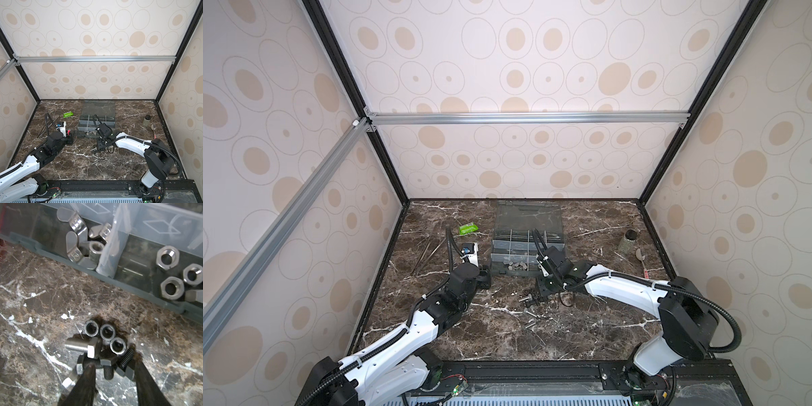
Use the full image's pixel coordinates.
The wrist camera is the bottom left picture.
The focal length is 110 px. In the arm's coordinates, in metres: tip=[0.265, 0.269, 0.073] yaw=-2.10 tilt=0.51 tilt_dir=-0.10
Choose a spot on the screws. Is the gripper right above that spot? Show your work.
Screws: at (79, 347)
Spot straight below the gripper: (124, 345)
Gap right in the picture ≈ -0.058 m
Gap up in the picture ≈ -0.004 m
Picture right, in the arm's axes = (cos(yaw), sin(yaw)) = (cos(-2.10), sin(-2.10)) = (-0.505, -0.863)
Picture up, in the arm's axes = (-sin(yaw), cos(yaw)) = (0.863, -0.505)
Move = gap right × picture right + gap up × picture up = -0.058 × (-0.505, -0.863) + (-0.004) × (0.863, -0.505) = (0.026, 0.052) m
Target = tip + move = (0.265, 0.269) + (0.026, 0.052) = (0.291, 0.321) m
Distance to move = √(0.026² + 0.052²) = 0.058 m
Lined up (within 0.02 m)? 0.058 ≥ 0.02, so no
